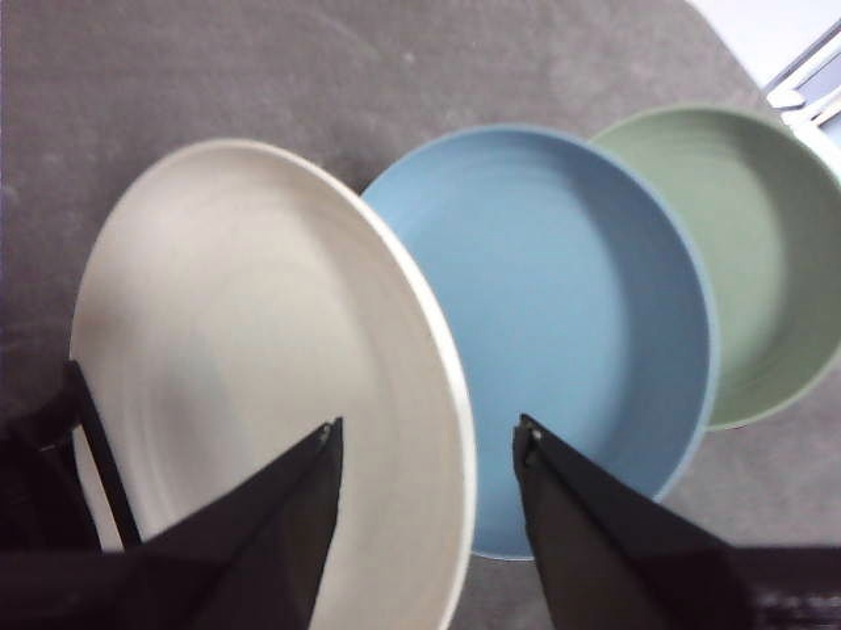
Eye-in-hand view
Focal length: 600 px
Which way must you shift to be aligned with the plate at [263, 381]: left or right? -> left
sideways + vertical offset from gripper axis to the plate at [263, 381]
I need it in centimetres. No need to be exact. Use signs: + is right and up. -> (-7, -3)
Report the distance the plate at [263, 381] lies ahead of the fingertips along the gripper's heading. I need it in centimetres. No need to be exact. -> 10
